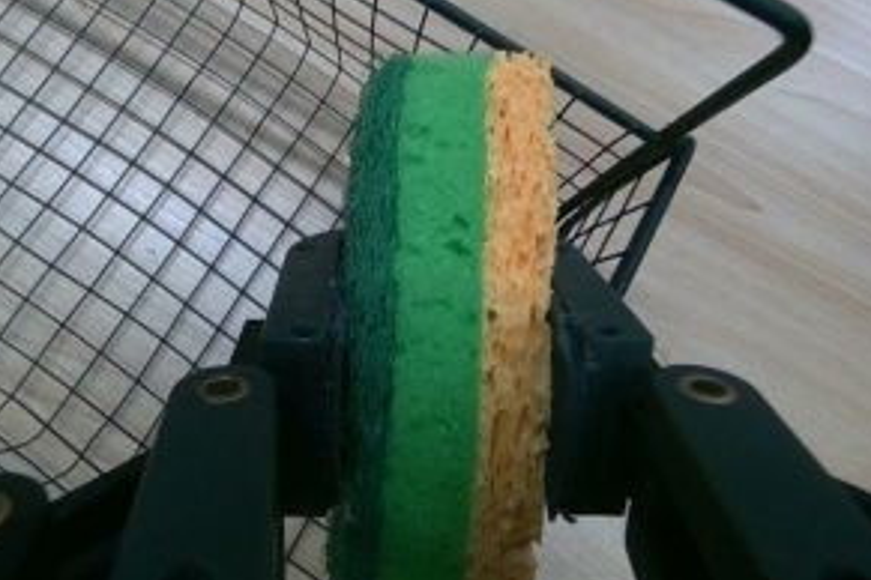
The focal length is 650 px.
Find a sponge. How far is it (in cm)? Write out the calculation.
Position in the image: (450, 189)
Opposite edges: (350, 322), (544, 332)
Size in the image = √((544 - 350)² + (332 - 322)²) = 194 px
Actual size ≈ 2.4 cm
Distance = focal length · actual size / size in the image = 650 · 2.4 / 194 = 8.0 cm
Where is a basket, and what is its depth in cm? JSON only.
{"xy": [40, 174], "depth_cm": 20.0}
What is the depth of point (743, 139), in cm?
22.5
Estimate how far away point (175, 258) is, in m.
0.20
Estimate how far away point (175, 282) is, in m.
0.20
